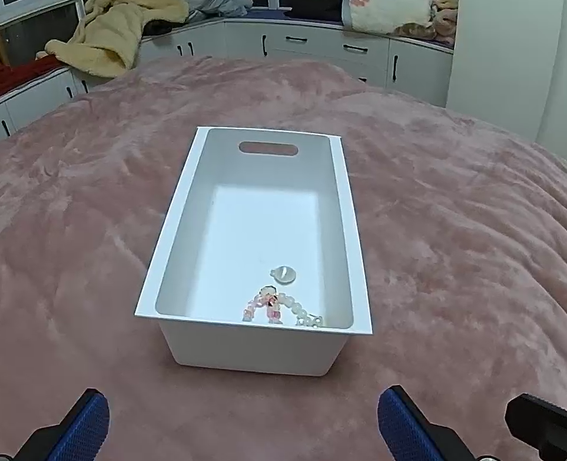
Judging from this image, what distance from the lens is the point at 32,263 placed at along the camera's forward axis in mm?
399

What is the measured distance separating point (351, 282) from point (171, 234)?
0.165 metres

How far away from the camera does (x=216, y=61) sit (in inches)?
42.07

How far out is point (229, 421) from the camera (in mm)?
286

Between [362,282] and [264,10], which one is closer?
[362,282]

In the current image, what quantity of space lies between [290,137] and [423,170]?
0.266 m

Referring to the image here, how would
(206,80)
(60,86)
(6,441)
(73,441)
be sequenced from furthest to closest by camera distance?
(60,86) > (206,80) > (6,441) > (73,441)

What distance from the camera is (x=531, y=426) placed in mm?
97

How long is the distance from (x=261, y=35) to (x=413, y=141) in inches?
64.98

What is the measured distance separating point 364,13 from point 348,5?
0.097 m

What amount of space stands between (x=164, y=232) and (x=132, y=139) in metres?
0.409

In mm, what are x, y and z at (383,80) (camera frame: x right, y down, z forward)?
(515, -777, 1692)

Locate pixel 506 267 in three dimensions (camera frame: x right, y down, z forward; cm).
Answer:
(30.5, 3.5, 42.5)

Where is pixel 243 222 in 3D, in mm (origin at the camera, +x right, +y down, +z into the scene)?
(-53, -11, 478)

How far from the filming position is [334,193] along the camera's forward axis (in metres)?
0.400

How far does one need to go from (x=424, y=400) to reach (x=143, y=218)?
1.346 feet

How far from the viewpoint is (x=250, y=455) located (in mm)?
264

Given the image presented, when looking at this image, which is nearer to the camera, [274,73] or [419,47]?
[274,73]

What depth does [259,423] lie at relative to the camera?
11.29 inches

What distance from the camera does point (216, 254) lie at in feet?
1.422

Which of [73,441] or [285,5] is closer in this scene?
[73,441]

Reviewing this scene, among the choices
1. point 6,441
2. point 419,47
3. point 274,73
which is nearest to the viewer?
point 6,441

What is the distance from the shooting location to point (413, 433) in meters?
0.085
